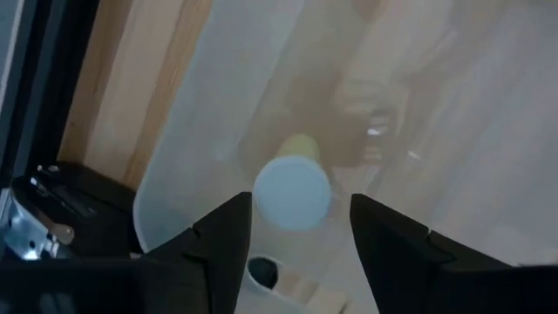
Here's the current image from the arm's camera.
Prompt: Planning a pinch grasp: is the white cap narrower than the 6.2 centimetres finger gap?
Response: yes

Prompt: I want to know how far the white cap is from the camera. In centimeters, please.
Response: 10.0

